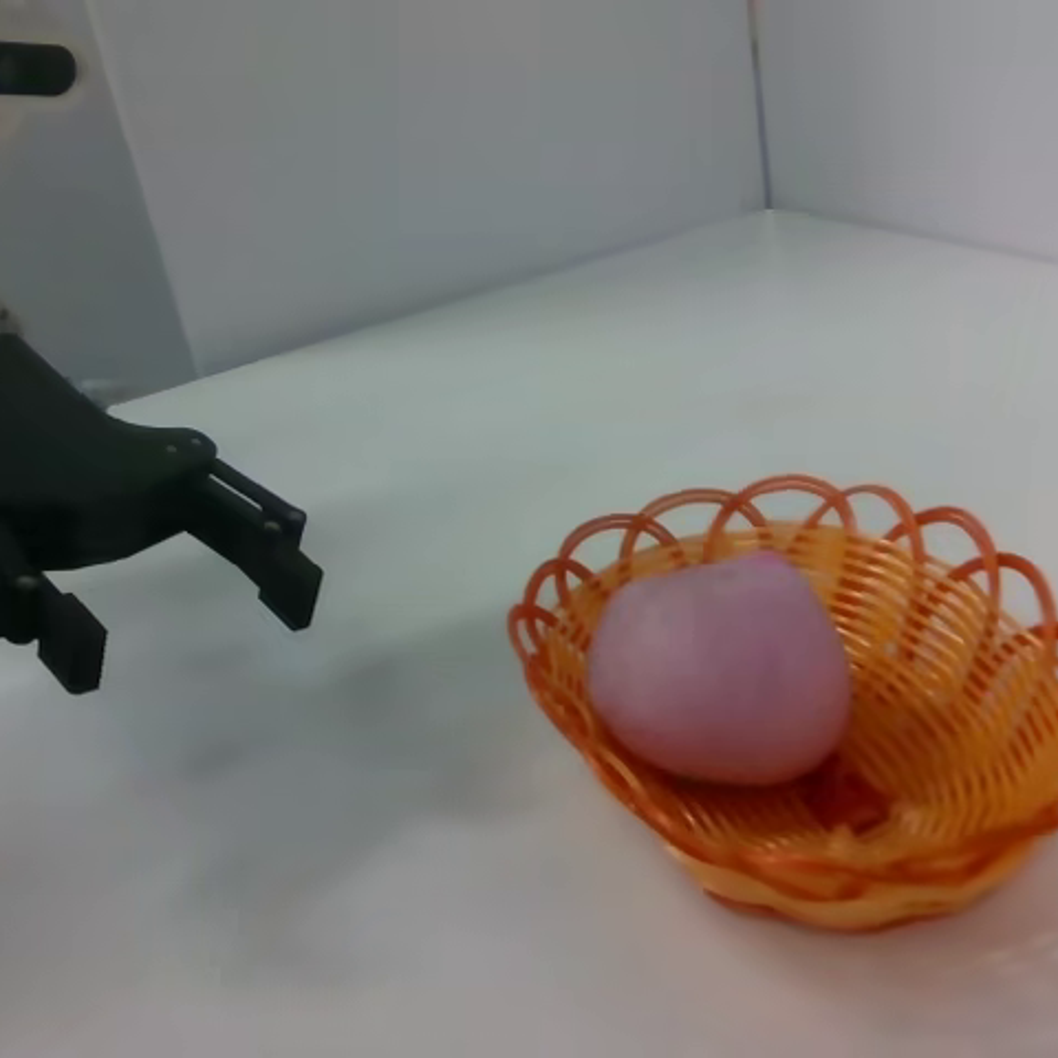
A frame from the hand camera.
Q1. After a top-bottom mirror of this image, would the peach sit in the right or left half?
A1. right

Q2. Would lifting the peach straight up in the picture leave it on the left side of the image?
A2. no

